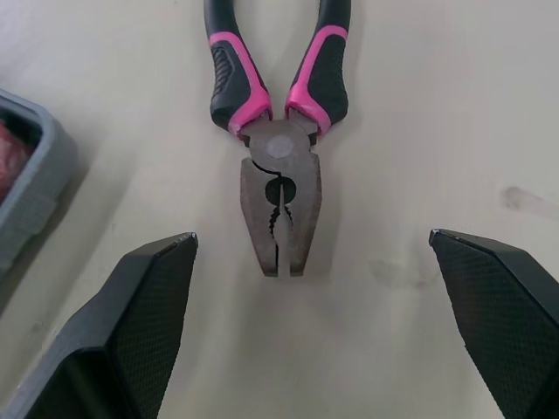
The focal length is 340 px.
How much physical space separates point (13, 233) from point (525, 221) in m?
0.179

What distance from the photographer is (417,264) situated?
0.122m

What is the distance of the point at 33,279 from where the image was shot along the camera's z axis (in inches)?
4.80

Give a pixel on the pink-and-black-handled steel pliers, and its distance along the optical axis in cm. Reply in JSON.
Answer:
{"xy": [279, 175], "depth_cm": 12.1}

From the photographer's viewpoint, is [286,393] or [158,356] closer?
[158,356]

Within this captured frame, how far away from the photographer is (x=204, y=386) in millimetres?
110

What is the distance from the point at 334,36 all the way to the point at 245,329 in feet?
0.401

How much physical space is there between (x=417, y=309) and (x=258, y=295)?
5.5cm

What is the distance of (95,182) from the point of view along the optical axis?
0.440 ft

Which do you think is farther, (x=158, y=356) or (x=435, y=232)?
(x=435, y=232)

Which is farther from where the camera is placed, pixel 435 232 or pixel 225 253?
pixel 225 253

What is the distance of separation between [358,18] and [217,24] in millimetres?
67

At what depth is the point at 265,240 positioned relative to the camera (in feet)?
0.383

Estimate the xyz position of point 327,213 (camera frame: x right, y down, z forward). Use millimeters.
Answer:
(17, 1, 129)

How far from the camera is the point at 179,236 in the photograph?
9.7cm

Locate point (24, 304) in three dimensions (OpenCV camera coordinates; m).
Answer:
(-0.091, 0.033, 0.120)

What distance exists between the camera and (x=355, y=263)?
0.404 ft

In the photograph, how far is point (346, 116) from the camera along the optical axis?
144 millimetres
